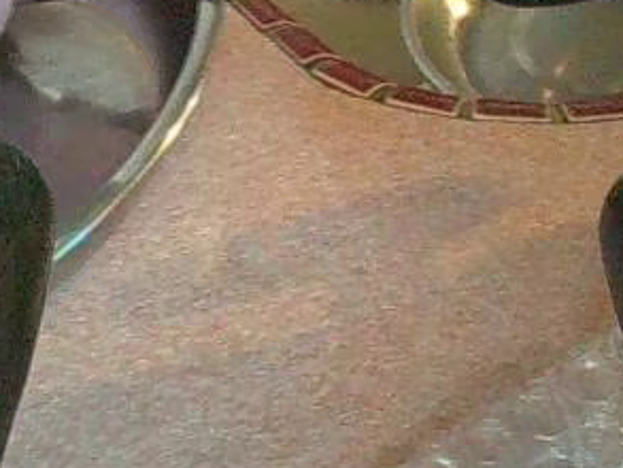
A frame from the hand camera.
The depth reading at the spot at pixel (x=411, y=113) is 7.9 inches.
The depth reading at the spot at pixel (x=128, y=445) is 6.1 inches.
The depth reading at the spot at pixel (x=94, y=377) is 6.4 inches.
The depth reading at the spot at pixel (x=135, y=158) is 7.6 inches.
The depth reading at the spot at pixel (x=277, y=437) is 6.0 inches.
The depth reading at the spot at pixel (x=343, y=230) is 7.1 inches.
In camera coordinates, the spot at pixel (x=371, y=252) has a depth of 7.0 inches.
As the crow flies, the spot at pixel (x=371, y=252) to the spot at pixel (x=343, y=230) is 0.3 inches.
